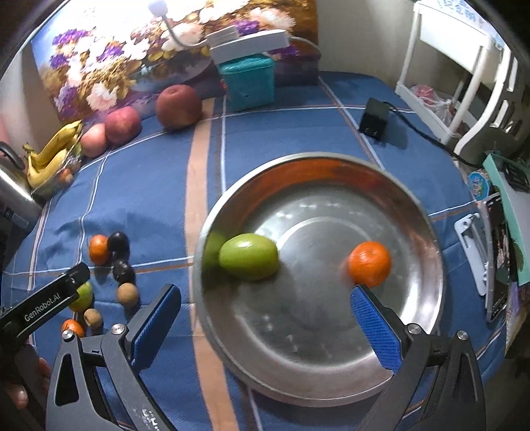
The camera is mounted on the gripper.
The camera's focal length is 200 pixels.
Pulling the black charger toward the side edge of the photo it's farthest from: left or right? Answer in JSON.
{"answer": "left"}
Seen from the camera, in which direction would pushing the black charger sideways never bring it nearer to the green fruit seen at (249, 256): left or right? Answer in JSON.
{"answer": "right"}
